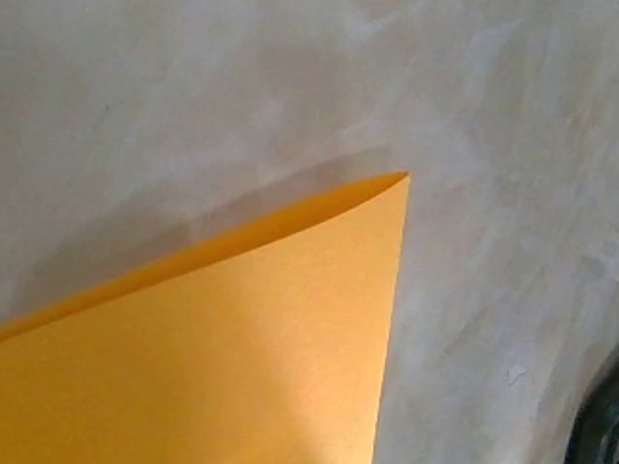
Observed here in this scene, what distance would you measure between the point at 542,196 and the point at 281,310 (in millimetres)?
107

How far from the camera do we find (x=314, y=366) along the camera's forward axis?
0.119 m

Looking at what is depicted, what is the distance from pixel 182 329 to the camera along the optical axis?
9.0 centimetres

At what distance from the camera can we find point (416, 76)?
0.125m

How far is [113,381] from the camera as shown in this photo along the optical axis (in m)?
0.083

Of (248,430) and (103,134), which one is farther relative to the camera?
(248,430)

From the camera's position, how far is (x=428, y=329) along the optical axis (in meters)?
0.157

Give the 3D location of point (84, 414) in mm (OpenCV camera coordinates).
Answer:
(-25, 20, 81)

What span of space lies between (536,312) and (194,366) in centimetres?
14.4

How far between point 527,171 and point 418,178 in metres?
0.053

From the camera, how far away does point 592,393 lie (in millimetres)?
307

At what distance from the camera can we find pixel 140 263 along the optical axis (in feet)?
0.276

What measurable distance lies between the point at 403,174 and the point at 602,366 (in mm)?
213

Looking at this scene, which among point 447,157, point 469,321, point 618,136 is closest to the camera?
point 447,157

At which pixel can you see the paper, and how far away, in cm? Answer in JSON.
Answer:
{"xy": [180, 389], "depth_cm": 9.4}

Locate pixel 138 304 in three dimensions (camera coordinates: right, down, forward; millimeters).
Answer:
(-19, 8, 83)

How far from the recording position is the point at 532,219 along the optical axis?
0.191 m

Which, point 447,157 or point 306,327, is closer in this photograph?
point 306,327
